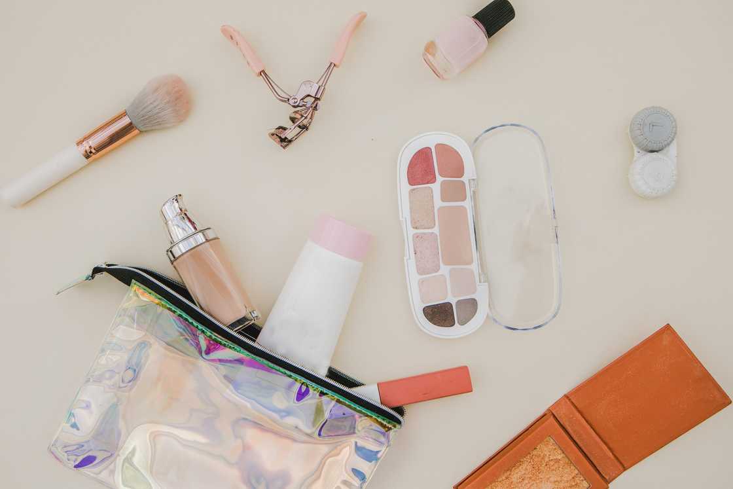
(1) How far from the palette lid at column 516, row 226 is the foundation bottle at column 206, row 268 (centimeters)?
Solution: about 21.5 cm
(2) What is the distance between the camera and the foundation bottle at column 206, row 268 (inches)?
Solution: about 16.6 in
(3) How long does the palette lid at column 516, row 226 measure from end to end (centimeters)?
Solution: about 14.6 cm
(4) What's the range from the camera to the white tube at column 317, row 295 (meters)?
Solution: about 0.429 m
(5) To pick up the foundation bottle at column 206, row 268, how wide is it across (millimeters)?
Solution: about 32 mm
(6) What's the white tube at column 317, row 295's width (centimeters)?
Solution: about 4.4 cm
